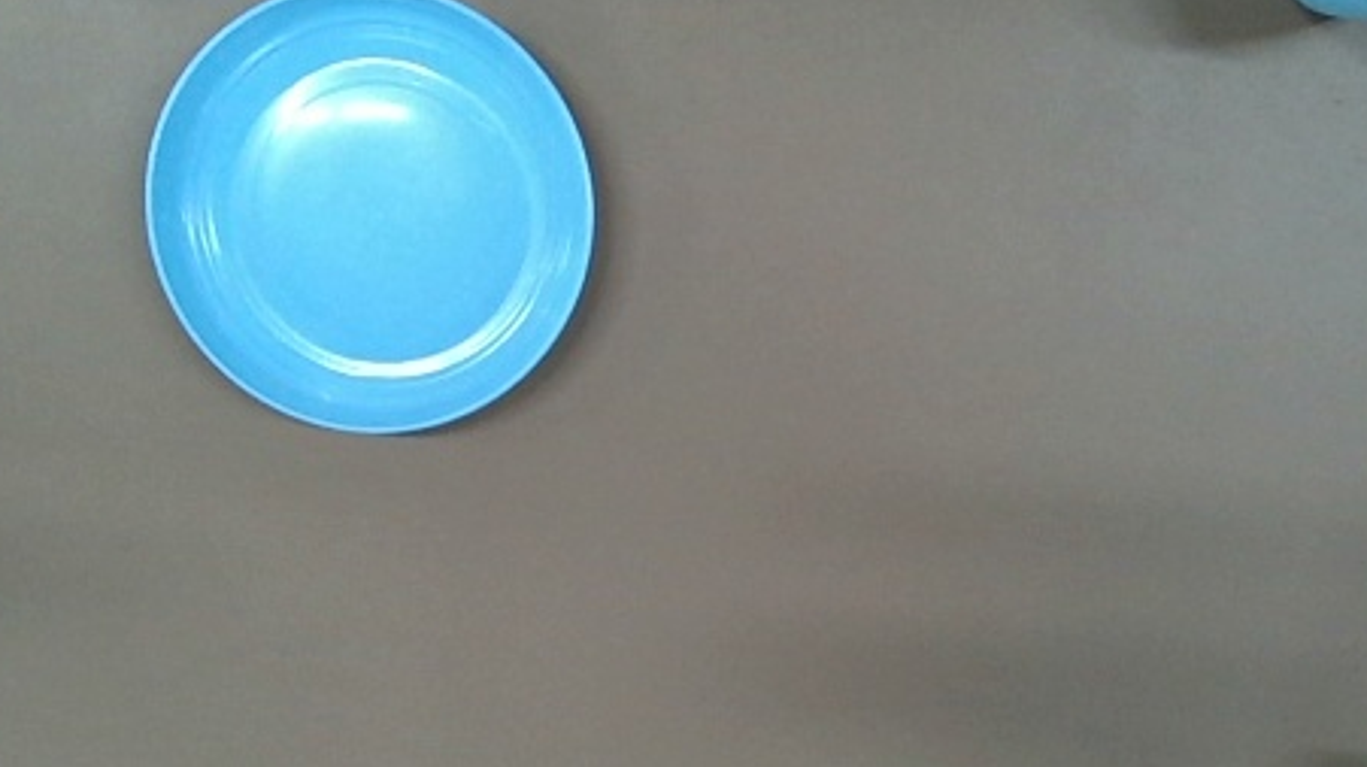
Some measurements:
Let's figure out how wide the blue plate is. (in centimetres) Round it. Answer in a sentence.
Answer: I'd put it at 20 centimeters.
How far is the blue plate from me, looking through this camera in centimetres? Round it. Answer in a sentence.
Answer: It's roughly 54 centimeters from the lens.
